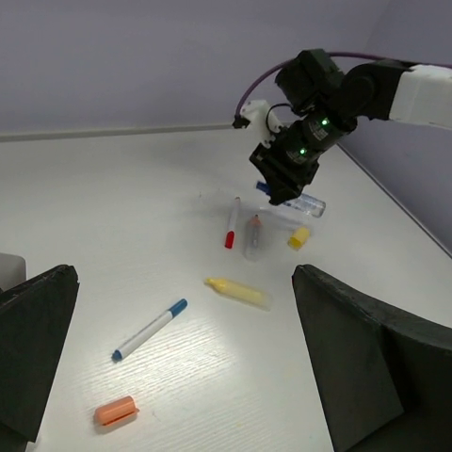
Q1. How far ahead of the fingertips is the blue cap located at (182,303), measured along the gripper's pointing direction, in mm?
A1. Roughly 156 mm.

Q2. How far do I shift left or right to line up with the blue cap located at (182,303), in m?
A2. From here, 0.016 m left.

